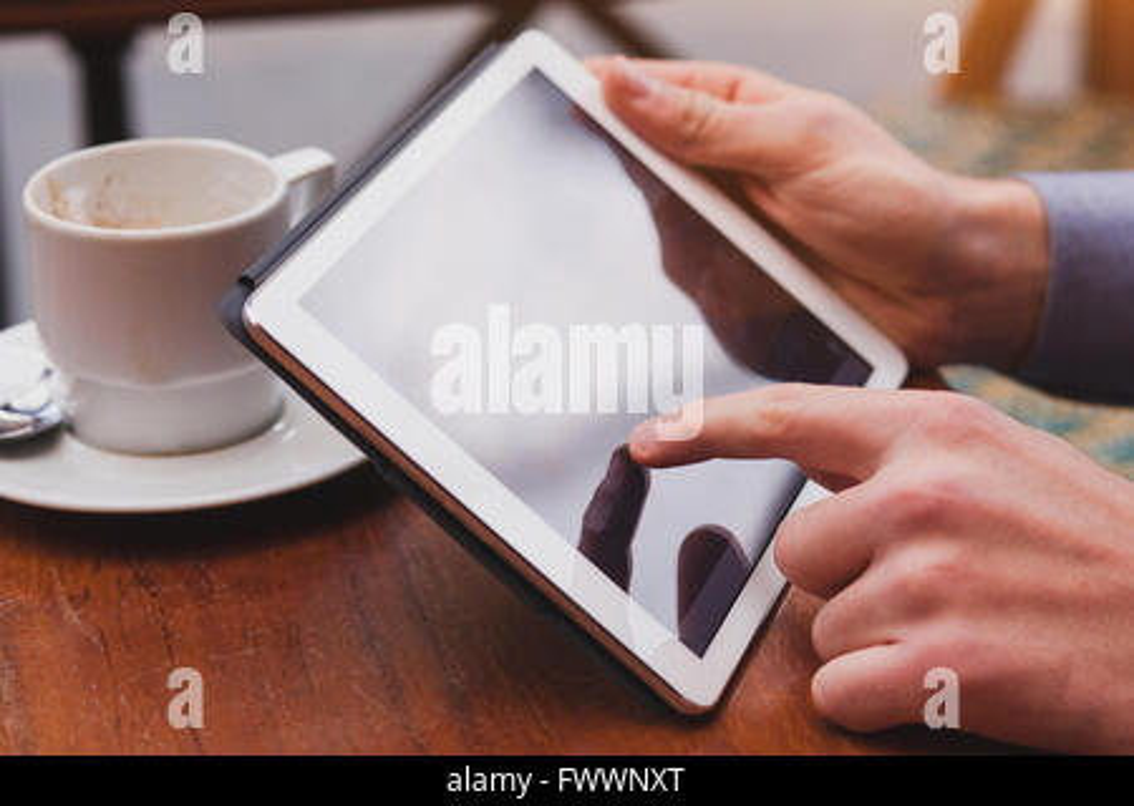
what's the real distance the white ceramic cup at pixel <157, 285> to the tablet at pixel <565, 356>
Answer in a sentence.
The distance is about 136 mm.

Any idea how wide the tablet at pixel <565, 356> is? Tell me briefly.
Roughly 134 mm.

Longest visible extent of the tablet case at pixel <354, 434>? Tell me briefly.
171 mm.

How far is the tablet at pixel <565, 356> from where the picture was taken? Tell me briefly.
Approximately 660 mm.

